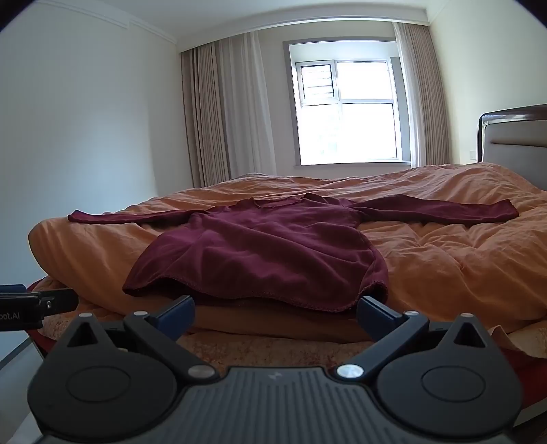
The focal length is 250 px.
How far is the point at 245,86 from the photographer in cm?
266.2

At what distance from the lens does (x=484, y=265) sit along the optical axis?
0.26m

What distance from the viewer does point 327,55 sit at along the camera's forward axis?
2794 mm

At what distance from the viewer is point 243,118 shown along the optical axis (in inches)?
110.32

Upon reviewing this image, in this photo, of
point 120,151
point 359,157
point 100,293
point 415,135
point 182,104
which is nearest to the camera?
point 100,293

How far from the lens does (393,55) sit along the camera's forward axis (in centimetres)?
254.7

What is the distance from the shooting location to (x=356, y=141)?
3148 mm

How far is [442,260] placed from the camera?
293mm

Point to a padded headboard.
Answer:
(513, 136)

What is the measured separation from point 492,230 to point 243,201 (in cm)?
65.8

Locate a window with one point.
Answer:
[344,105]

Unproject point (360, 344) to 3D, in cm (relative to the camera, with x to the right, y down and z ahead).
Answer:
(9.5, 11.8, 25.5)

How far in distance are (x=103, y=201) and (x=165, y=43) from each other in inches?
84.82

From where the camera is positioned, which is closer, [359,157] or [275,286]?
[275,286]

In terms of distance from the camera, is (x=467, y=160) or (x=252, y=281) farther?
(x=467, y=160)

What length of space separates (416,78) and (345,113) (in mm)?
1164

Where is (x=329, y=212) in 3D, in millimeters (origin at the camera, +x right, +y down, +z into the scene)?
(123, -59, 570)

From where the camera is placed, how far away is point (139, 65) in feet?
6.24

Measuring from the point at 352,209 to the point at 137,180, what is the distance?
2.24 m
